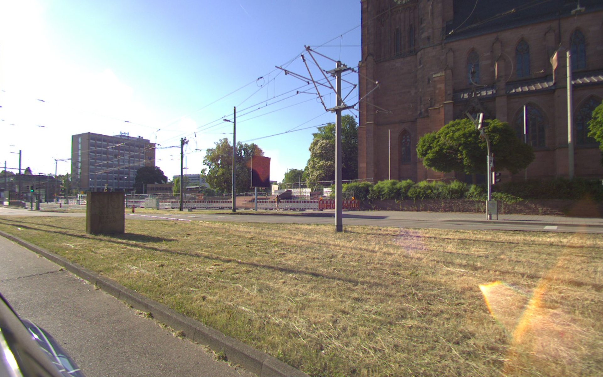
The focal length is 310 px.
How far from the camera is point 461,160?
85.7 ft

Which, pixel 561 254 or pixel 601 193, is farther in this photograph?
pixel 601 193

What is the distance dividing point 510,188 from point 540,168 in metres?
10.7

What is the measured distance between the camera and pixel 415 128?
136 feet

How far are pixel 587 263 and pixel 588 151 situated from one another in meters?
31.9

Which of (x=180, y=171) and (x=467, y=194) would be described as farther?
(x=180, y=171)

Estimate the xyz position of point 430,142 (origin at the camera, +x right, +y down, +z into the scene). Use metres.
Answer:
(11.47, -3.71, 26.85)

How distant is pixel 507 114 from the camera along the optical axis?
33.2 m

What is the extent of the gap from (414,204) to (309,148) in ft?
129

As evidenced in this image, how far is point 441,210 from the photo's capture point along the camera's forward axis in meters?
27.5

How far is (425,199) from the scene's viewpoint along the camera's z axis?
28.5m

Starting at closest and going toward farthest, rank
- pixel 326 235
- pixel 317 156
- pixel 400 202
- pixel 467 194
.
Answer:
pixel 326 235 → pixel 467 194 → pixel 400 202 → pixel 317 156

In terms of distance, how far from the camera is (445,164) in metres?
27.5

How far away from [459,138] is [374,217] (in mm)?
8884

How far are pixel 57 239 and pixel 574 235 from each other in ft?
60.4

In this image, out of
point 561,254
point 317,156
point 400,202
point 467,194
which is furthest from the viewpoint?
point 317,156

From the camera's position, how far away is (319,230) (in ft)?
49.8

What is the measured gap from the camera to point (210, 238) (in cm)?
1212

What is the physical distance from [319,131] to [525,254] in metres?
66.3

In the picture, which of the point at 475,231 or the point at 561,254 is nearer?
the point at 561,254

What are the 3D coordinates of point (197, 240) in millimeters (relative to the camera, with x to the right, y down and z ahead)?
(-3619, 1878, 11389)

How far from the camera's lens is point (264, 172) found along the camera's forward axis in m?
32.4

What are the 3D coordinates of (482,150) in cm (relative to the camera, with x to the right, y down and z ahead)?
(1394, -266, 2352)
